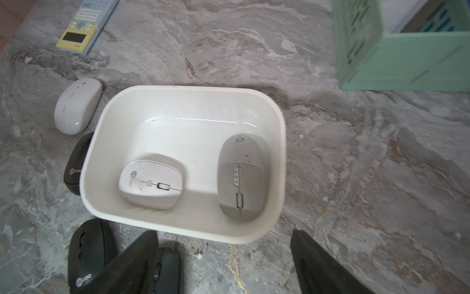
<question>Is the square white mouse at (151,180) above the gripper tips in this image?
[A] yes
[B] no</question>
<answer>A</answer>
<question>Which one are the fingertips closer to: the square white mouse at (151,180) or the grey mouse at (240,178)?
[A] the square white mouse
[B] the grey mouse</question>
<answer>B</answer>
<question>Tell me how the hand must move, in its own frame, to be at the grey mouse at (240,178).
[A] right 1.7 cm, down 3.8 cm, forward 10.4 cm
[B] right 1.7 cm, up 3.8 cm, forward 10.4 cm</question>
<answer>A</answer>
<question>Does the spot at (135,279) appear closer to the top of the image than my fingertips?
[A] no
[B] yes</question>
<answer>A</answer>
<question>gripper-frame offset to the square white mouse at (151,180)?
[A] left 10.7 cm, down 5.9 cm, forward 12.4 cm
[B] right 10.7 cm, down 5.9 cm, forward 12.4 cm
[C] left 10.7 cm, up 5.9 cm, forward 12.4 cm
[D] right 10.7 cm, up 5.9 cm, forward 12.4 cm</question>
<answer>A</answer>
